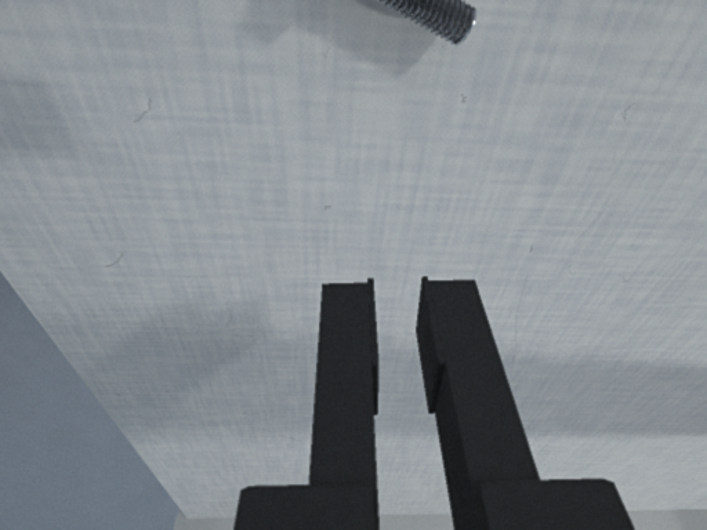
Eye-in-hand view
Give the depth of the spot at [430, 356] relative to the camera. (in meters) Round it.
0.10 m.
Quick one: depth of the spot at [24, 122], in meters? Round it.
0.13 m.
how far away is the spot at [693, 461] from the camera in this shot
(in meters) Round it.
0.36 m.
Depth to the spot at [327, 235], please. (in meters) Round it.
0.17 m.
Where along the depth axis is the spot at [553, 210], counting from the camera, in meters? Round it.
0.16 m.
